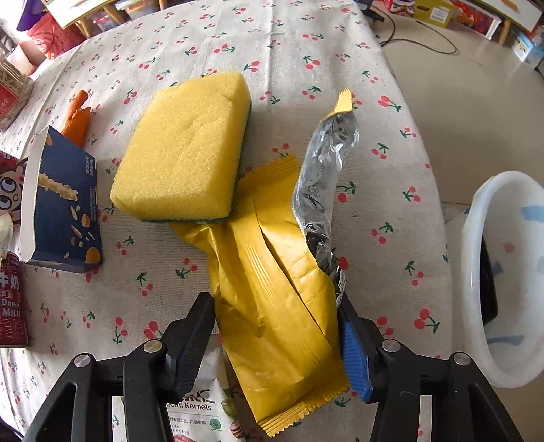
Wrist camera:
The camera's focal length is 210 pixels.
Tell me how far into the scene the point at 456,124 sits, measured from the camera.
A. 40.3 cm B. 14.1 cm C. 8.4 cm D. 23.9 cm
A. 40.3 cm
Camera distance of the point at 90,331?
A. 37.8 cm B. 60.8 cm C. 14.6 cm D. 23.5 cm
C. 14.6 cm
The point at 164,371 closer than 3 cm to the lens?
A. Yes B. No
B. No
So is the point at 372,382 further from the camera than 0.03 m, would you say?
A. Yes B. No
A. Yes
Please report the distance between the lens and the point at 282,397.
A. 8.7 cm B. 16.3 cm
A. 8.7 cm
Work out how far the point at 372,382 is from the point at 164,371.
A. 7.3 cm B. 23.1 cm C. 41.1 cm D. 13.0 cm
A. 7.3 cm
